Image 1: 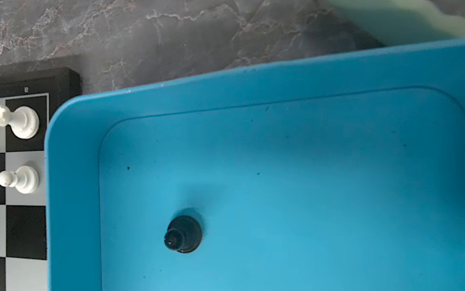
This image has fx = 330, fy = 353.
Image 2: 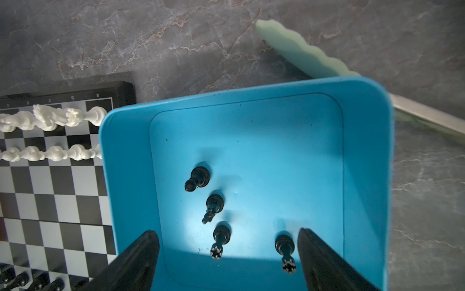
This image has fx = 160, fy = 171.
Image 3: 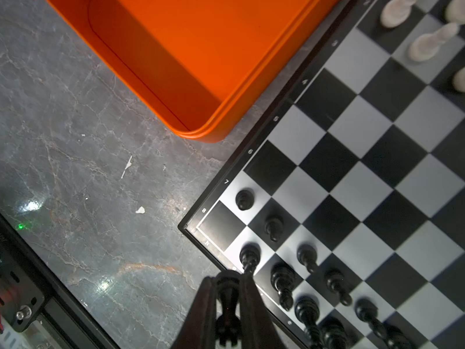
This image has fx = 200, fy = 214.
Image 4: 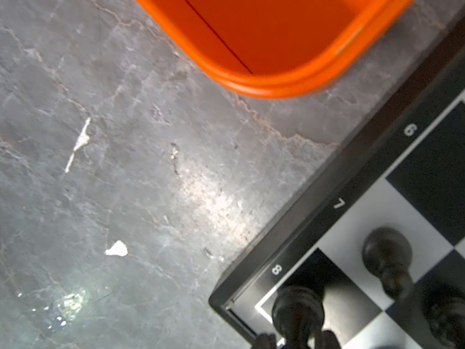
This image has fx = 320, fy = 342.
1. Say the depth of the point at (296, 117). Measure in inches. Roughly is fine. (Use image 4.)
4 in
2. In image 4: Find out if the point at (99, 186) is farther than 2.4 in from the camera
Yes
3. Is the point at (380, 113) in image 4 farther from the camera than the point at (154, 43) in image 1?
No
